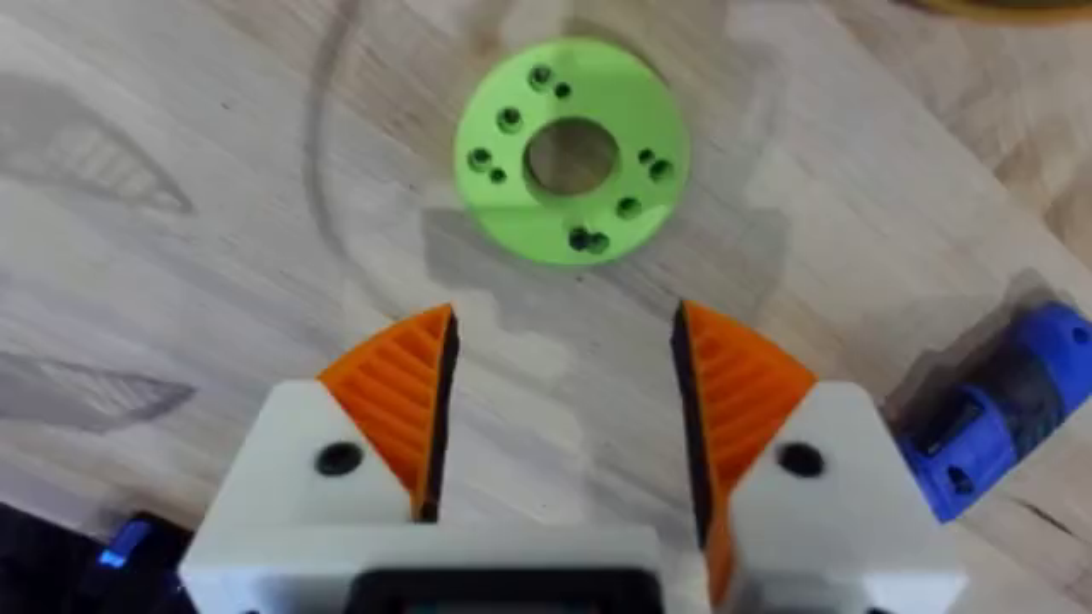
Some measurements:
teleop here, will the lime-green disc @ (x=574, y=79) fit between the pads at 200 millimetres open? Yep.
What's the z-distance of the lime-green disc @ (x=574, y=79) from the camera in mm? 221
